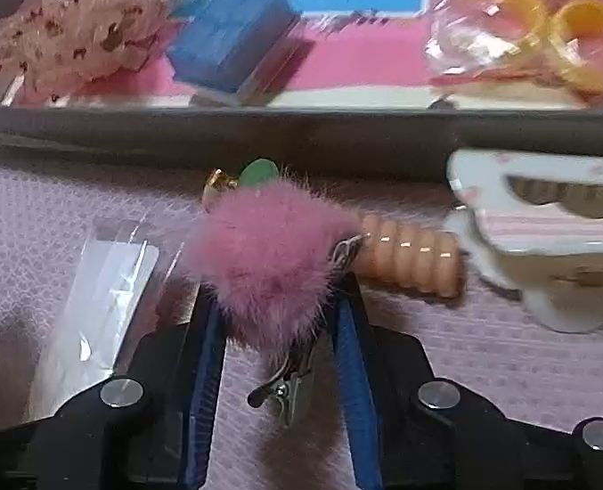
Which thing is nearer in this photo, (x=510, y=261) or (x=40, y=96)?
(x=510, y=261)

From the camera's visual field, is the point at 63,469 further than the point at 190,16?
No

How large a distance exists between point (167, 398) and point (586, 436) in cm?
6.5

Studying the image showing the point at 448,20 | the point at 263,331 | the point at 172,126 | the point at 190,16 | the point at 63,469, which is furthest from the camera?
the point at 190,16

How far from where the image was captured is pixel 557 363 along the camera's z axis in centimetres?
13.2

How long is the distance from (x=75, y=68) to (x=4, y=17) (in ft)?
0.267

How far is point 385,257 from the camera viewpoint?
0.474 ft

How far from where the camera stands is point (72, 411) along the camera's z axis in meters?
0.076

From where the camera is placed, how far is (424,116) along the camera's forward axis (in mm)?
132

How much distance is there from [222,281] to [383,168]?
0.225ft

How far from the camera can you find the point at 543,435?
7.7 centimetres

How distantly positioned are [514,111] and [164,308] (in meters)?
0.112

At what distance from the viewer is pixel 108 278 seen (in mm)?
158

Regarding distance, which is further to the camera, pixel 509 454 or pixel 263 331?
pixel 263 331

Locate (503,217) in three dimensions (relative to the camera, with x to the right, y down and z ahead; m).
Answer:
(0.049, -0.005, 0.128)

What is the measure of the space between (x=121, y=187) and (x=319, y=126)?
84 millimetres

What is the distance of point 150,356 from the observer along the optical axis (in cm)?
9.3

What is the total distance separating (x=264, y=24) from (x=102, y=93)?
0.081 meters

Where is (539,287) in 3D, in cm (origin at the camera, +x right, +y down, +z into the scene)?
(6.1, 1.2, 13.2)

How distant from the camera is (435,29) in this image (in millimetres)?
184

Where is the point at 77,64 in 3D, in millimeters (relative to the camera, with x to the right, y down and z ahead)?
(-89, -69, 195)

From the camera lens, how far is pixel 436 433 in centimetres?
7.8

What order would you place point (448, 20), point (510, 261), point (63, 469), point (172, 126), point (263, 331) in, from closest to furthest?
point (63, 469)
point (263, 331)
point (510, 261)
point (172, 126)
point (448, 20)
